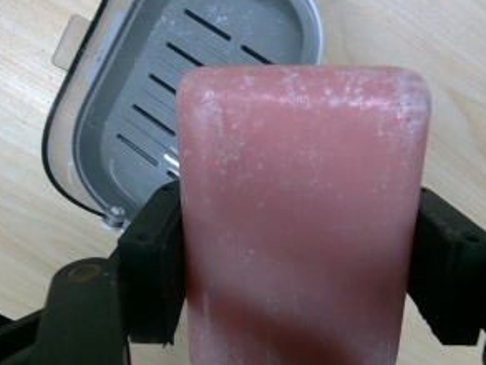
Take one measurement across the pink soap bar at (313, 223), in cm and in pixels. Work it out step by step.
Real span: about 4.9 cm
Edges: (184, 223), (413, 223)
Span in the image = 413 - 184 = 229 px
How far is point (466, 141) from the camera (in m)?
0.203
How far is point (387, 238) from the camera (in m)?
0.075
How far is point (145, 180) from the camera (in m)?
0.173
